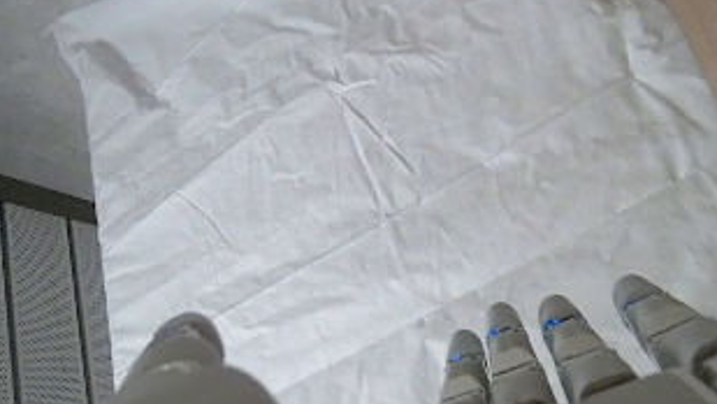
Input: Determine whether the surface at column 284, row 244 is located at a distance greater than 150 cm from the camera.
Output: no
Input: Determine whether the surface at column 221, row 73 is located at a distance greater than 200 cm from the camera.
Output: no
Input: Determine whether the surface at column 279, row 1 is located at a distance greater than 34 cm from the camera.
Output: yes
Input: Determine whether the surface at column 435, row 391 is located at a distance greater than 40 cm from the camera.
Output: yes
